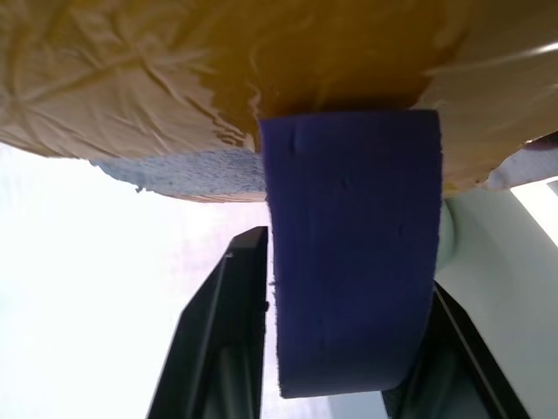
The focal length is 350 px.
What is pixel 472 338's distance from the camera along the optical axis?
65 millimetres

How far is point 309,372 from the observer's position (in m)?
0.07

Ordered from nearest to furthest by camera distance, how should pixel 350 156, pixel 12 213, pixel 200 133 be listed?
pixel 350 156, pixel 200 133, pixel 12 213

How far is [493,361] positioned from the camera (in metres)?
0.06

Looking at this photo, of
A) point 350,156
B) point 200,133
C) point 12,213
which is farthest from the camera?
point 12,213

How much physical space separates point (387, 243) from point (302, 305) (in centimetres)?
1.9

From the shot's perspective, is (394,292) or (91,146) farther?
(91,146)

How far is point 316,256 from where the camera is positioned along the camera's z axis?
2.37 inches

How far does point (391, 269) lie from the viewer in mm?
61

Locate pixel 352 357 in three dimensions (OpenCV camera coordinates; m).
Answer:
(0.014, 0.028, 0.065)

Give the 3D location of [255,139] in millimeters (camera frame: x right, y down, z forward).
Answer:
(-6, -16, 79)

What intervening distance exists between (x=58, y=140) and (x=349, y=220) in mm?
78

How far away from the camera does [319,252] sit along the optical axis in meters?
0.06

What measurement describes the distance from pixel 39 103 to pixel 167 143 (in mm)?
28

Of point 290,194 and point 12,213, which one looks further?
point 12,213

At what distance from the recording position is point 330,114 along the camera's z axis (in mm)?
58

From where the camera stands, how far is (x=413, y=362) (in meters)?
0.07

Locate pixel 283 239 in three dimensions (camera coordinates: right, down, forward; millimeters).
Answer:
(1, 5, 60)

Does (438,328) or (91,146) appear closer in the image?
(438,328)

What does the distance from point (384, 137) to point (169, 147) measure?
53 millimetres

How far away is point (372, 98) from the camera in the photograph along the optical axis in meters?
0.06
